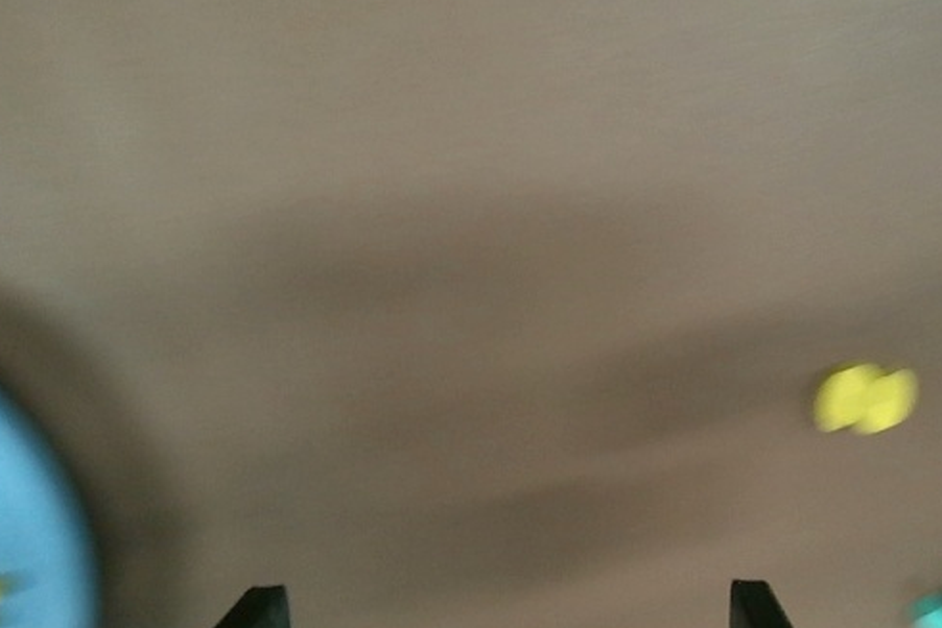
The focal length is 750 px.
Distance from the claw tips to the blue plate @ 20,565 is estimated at 7.3 in.
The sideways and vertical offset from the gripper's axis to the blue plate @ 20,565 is 6.6 in left and 1.0 in down.
